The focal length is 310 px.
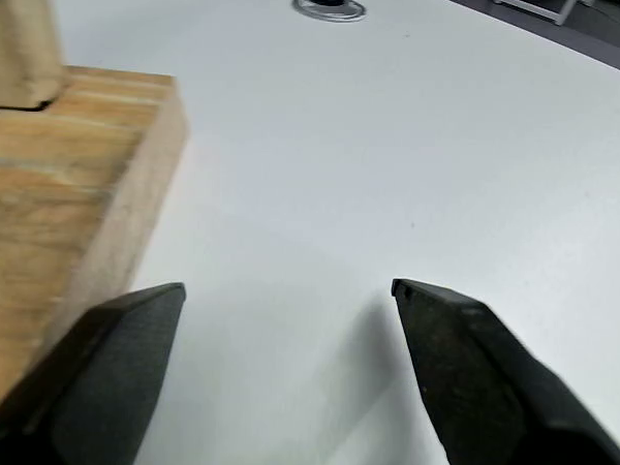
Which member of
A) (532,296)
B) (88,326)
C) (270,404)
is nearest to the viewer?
(88,326)

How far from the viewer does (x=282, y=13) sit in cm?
26.9

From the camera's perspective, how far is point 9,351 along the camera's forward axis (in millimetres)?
69

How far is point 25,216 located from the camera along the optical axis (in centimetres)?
9.1

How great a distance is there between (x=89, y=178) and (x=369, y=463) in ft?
0.396

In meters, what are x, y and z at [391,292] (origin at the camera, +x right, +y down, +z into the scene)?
(0.028, 0.021, 0.106)

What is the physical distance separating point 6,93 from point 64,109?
2.3 cm

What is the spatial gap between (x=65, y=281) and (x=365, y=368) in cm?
8.9

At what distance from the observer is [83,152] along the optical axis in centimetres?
10.9

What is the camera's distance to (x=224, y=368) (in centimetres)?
9.2

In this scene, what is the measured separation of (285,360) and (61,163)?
0.100 meters

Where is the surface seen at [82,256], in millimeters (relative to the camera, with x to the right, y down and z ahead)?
(-63, 7, 84)

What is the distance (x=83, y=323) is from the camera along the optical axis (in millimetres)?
62

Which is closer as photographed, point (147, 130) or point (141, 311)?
point (141, 311)

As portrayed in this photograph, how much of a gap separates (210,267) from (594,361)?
141 millimetres

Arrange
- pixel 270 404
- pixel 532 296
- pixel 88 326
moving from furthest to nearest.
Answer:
pixel 532 296 > pixel 270 404 > pixel 88 326

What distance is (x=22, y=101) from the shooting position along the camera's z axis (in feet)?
0.402

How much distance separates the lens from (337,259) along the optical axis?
0.400 ft

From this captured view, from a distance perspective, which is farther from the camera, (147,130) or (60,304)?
(147,130)

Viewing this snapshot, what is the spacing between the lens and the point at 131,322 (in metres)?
0.067

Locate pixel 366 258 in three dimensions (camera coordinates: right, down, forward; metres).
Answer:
(0.022, 0.011, 0.124)

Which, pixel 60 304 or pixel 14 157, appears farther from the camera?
pixel 14 157

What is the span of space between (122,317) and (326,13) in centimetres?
29.8
